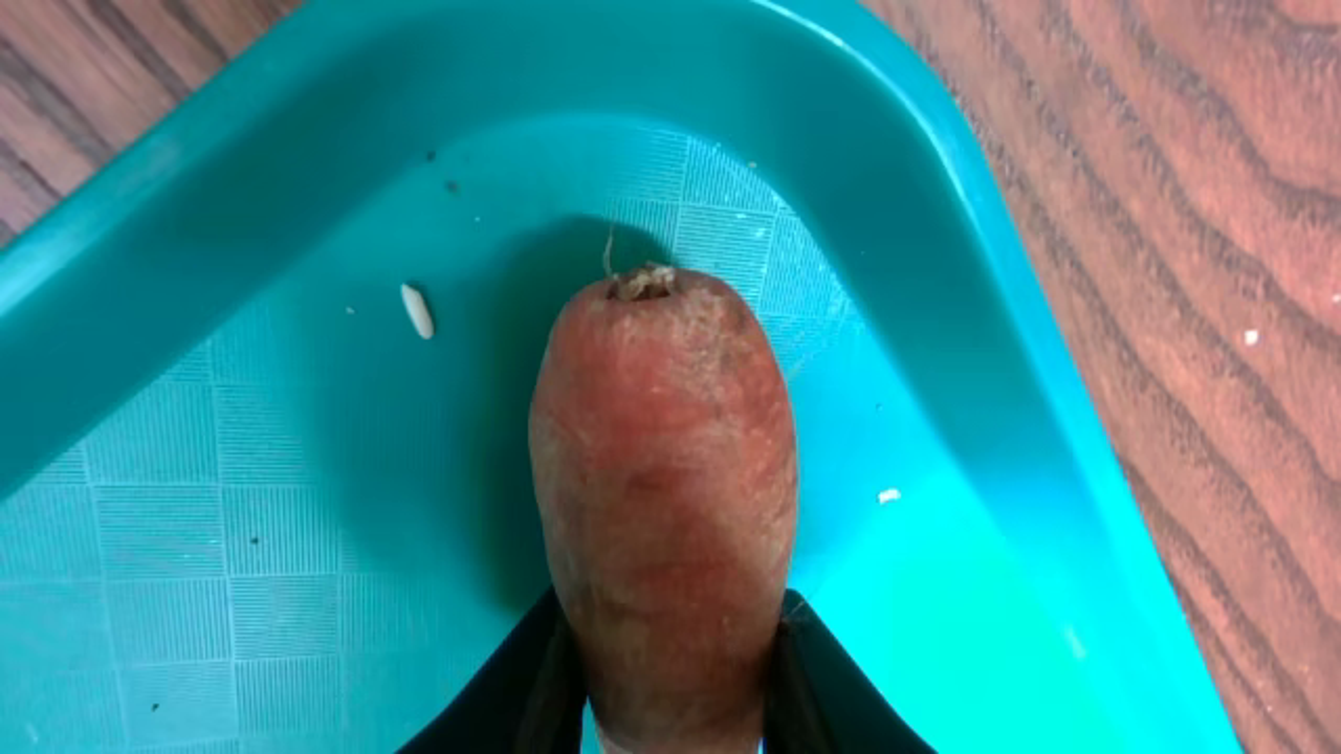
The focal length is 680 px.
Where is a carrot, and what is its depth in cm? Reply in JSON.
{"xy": [663, 436], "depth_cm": 7.0}
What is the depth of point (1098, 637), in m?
0.136
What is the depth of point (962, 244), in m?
0.088
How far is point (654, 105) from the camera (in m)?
0.078
